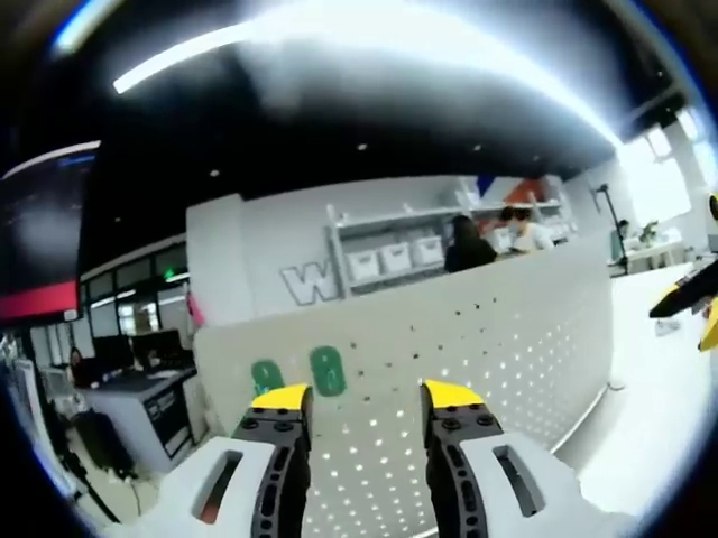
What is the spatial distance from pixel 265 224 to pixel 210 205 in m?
0.76

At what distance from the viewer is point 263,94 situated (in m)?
1.32

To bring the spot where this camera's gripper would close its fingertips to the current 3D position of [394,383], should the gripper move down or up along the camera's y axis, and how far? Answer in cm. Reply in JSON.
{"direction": "down", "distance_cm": 4.7}

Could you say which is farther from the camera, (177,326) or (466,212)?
(177,326)

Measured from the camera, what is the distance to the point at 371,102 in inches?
66.34

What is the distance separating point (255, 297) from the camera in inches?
99.74

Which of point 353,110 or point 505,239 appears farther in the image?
point 505,239

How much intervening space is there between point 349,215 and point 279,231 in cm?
86.4

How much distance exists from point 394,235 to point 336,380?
2.79 m

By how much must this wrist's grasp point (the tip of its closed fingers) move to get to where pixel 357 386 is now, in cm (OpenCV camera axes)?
(-0.2, 4.6, 6.4)

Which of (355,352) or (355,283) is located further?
(355,283)

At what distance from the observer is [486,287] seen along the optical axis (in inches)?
8.88

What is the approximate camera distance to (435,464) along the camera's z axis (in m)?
0.06

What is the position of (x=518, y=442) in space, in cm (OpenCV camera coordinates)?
(4.8, 5.2, 4.7)

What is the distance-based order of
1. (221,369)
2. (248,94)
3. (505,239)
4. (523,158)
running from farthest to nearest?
(523,158) → (505,239) → (248,94) → (221,369)

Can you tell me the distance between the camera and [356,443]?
180 millimetres

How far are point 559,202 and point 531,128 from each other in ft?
5.89

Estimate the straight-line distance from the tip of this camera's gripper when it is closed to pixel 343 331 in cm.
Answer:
6.9

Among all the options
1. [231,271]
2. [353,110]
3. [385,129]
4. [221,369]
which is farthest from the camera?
[231,271]

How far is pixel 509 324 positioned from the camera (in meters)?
0.23

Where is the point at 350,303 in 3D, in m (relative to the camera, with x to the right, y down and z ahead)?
(-0.010, 0.024, 0.195)

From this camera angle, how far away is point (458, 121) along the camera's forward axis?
6.712ft

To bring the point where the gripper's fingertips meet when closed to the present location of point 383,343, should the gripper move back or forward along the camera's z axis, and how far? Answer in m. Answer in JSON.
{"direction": "forward", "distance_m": 0.073}

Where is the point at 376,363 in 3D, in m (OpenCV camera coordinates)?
(0.012, 0.077, 0.194)

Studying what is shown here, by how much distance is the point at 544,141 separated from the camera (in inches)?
93.88

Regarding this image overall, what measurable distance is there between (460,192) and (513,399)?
2665mm

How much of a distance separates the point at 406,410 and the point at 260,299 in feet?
8.67
